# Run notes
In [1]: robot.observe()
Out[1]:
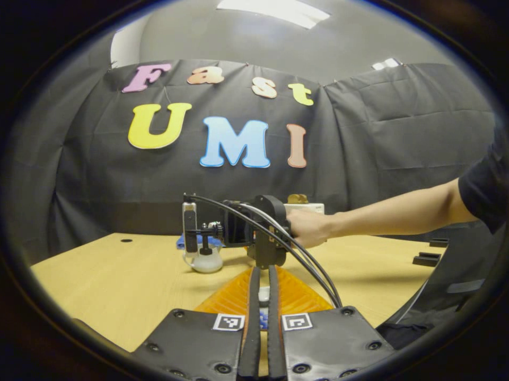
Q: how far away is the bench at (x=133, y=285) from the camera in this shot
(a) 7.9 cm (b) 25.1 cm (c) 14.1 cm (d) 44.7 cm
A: b
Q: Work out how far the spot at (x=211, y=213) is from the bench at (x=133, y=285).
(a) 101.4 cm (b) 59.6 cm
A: b
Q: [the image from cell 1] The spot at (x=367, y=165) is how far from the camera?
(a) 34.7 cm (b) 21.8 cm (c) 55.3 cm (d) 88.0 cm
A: d
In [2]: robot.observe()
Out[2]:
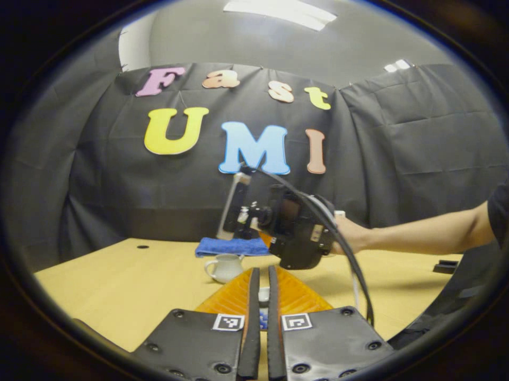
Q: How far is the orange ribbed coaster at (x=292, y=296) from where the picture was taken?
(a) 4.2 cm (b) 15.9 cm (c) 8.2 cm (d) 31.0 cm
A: c
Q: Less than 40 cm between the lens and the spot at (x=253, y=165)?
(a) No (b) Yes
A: a
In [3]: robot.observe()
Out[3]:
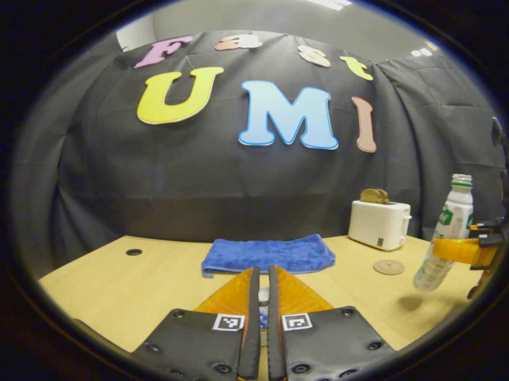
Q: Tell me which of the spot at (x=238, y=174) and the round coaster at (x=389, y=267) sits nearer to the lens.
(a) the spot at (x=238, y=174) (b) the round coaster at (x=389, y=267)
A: b
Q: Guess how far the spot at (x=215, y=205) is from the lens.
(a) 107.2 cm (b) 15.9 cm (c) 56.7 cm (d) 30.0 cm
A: c
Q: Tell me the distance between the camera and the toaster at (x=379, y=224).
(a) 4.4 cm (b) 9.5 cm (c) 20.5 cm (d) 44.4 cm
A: d
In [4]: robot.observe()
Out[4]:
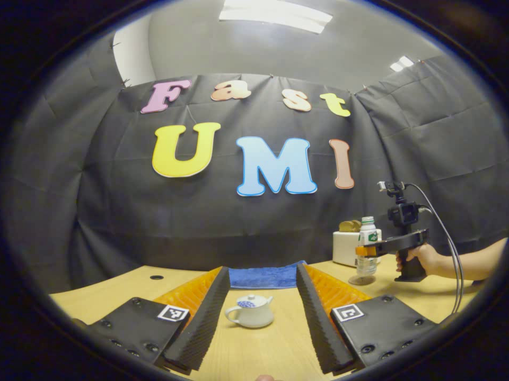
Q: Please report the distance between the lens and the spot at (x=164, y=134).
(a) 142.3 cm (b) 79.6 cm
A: b
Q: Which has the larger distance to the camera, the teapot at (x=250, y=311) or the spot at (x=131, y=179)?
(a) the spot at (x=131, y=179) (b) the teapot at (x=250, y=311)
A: a
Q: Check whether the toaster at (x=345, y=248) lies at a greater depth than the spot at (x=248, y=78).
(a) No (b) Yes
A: a
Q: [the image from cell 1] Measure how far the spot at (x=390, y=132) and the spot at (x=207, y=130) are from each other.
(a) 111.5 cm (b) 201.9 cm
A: a
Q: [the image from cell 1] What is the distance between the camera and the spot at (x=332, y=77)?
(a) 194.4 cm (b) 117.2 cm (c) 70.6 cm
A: b
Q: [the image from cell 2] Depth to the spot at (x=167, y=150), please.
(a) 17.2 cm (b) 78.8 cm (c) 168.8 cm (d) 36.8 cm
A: b
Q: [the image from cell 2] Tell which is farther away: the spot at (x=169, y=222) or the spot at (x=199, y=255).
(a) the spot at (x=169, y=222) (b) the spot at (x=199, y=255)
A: a
